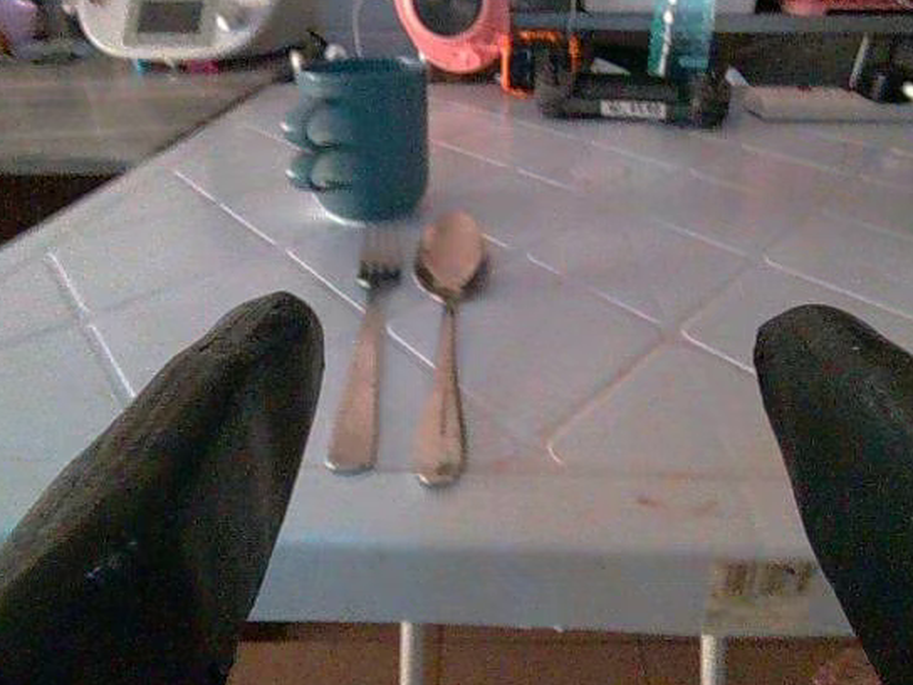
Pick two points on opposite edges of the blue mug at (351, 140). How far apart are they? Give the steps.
Real size ~ 8.0 cm
Endpoints: (287, 140), (427, 140)
Size in the image = 427 - 287 = 140 px
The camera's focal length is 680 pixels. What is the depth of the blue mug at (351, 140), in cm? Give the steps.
Distance from the camera = focal length * real size / size in the image = 680 * 8.0 / 140 = 38.9 cm
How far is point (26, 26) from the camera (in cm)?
101.6
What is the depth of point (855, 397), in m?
0.077
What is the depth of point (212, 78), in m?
0.844
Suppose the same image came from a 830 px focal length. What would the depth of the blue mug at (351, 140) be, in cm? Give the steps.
Distance from the camera = focal length * real size / size in the image = 830 * 8.0 / 140 = 47.4 cm
